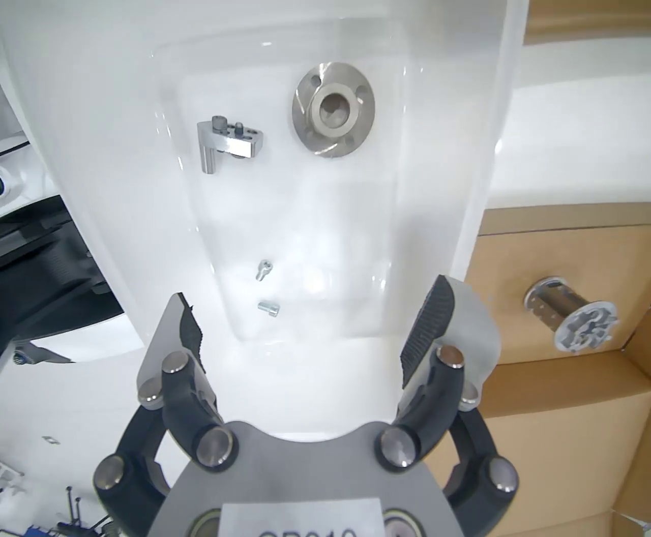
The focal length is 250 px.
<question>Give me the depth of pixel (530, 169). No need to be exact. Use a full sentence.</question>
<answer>Pixel (530, 169) has a depth from the camera of 8in.</answer>
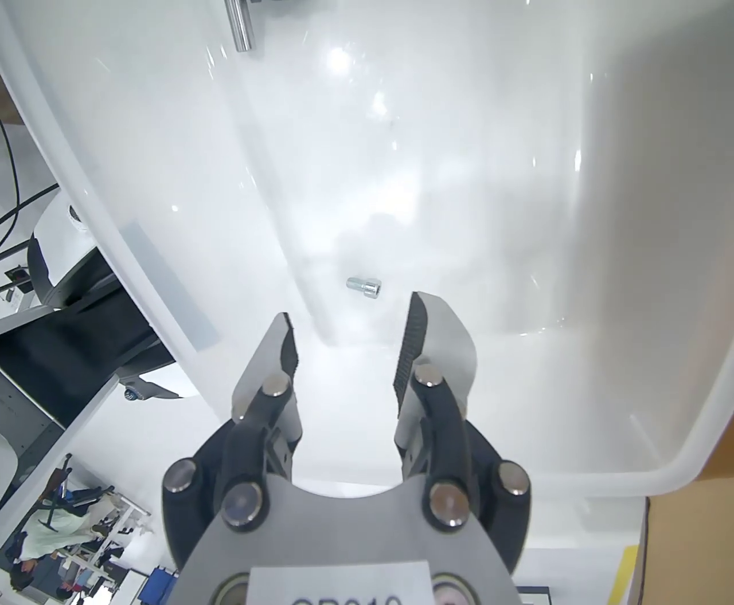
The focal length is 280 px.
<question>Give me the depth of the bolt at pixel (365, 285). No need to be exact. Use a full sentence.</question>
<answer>The bolt at pixel (365, 285) has a depth from the camera of 8in.</answer>
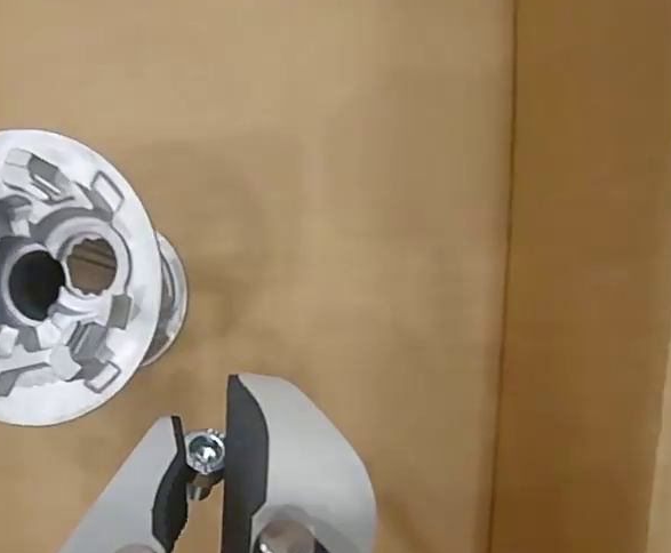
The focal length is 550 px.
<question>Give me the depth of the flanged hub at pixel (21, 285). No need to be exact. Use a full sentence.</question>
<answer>The flanged hub at pixel (21, 285) has a depth from the camera of 4in.</answer>
